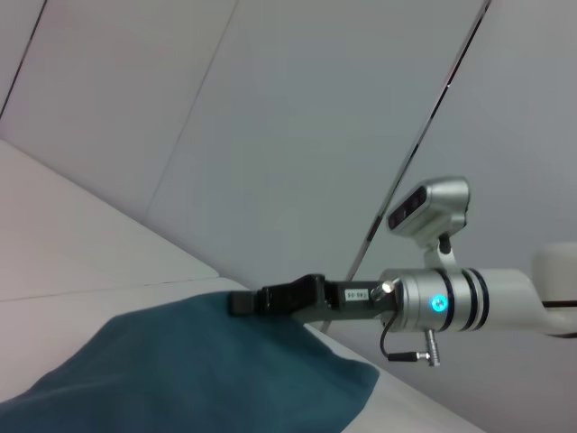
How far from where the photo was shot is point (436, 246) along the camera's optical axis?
0.50 m

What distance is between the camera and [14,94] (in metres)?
1.09

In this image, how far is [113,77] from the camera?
1.02 m

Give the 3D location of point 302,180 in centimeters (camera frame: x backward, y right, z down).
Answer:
(-88.9, 3.3, -6.4)

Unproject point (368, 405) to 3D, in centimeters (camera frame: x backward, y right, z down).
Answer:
(-65.4, 10.2, 21.9)

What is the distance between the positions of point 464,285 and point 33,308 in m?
0.39

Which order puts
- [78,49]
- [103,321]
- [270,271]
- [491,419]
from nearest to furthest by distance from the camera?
[103,321] < [491,419] < [270,271] < [78,49]

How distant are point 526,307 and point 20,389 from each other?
15.87 inches

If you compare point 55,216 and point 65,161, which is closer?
point 55,216

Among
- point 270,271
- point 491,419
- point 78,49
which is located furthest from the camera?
point 78,49

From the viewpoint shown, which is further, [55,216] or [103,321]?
[55,216]

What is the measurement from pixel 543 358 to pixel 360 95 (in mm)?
465

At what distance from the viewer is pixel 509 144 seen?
788mm

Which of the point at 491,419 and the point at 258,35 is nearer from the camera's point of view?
the point at 491,419

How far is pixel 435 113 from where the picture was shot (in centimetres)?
82.3

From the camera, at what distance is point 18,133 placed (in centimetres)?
108.4

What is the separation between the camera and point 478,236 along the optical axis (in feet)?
2.62

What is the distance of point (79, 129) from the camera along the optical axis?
1.04 m

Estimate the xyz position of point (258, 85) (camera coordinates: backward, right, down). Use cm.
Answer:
(-92.1, -4.0, -22.6)

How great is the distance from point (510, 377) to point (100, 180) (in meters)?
0.76

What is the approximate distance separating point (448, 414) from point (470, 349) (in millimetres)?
99

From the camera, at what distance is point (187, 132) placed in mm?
963

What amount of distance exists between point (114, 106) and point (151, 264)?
0.37 metres
